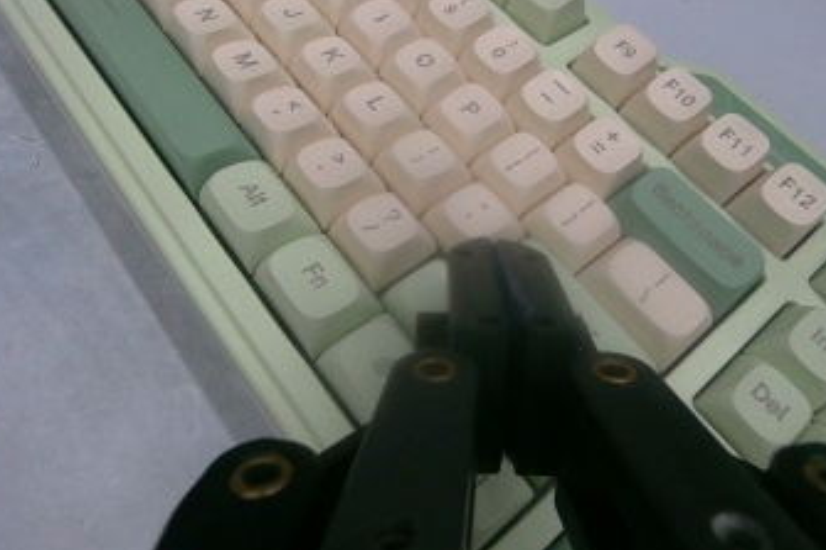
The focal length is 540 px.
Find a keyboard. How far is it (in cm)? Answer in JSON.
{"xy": [339, 122], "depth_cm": 13.0}
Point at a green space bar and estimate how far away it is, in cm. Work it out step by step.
Location: (193, 131)
Opposite edges: (114, 90), (171, 47)
Apparent size = sqrt((171 - 114)**2 + (90 - 47)**2) = 71 px
True size ~ 1.7 cm
Depth = focal length * true size / apparent size = 540 * 1.7 / 71 = 12.9 cm
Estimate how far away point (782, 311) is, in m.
0.12
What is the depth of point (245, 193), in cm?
11.4
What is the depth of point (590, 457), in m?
0.07
